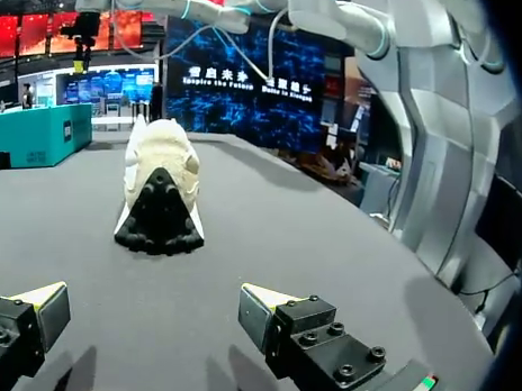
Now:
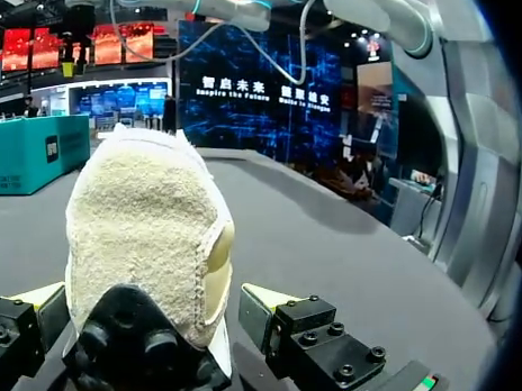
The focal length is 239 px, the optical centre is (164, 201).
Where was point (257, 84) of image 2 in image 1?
[241, 74]
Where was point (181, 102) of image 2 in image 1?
[168, 89]
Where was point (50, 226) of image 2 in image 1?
[80, 184]
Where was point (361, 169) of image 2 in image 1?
[343, 156]
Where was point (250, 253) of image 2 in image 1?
[218, 196]
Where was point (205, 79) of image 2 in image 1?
[191, 68]
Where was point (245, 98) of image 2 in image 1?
[230, 87]
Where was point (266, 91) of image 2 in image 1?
[249, 80]
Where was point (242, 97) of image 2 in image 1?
[227, 85]
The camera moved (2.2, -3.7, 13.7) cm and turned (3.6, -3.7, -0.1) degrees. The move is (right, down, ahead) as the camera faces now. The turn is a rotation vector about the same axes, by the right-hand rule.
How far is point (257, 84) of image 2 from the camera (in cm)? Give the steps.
In image 1: (241, 74)
Lens distortion: too large to triangulate
Depth by eye ≈ 210.1 cm
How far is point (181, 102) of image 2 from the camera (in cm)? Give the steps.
In image 1: (168, 89)
Lens distortion: too large to triangulate
Depth by eye ≈ 217.6 cm
